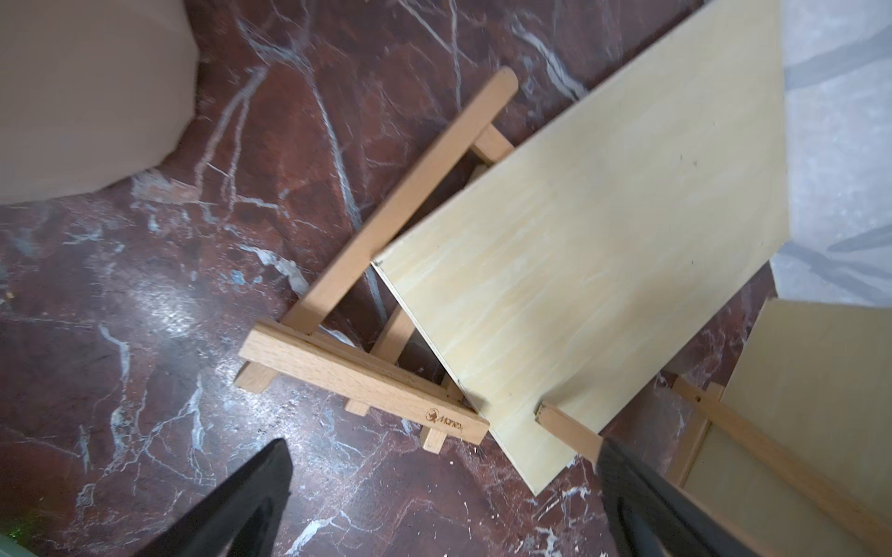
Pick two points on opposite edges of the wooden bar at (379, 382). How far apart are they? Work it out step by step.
Real span ≈ 18.6 cm
Opposite edges: (249, 334), (487, 423)
Span in pixels = √((487 − 249)² + (423 − 334)²) = 254 px
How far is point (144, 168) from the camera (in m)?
0.190
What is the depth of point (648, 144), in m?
0.277
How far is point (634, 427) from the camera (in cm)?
37.9
